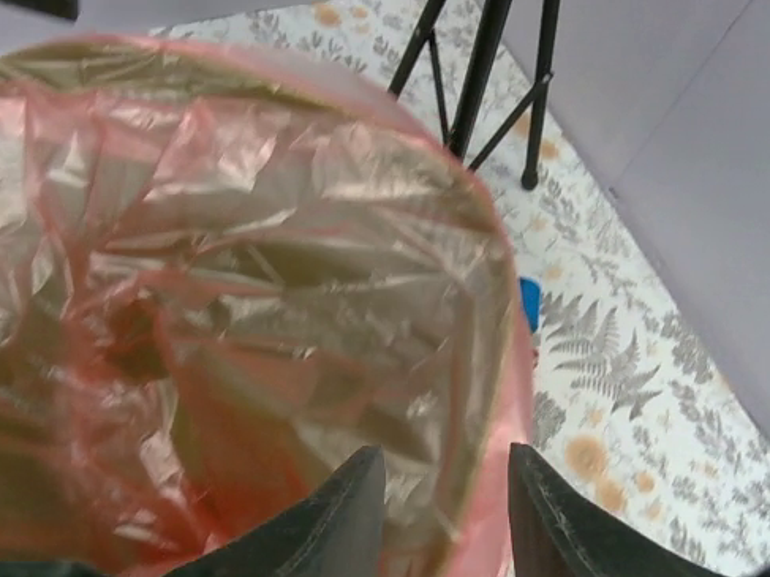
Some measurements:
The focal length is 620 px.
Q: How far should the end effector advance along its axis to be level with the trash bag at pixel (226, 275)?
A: Approximately 11.0 cm.
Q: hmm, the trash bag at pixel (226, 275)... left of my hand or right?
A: Left.
